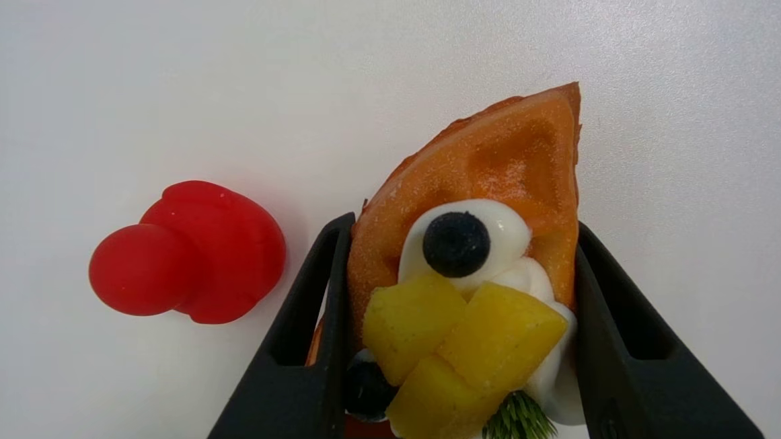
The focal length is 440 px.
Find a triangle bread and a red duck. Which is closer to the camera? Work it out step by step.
Triangle bread: at (488, 202), depth ≈ 9.8 cm
Red duck: at (188, 263), depth ≈ 12.3 cm
Depths: 9.8 < 12.3
Closer: triangle bread
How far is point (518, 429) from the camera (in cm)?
9.9
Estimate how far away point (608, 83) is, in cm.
13.1
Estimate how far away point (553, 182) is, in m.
0.102
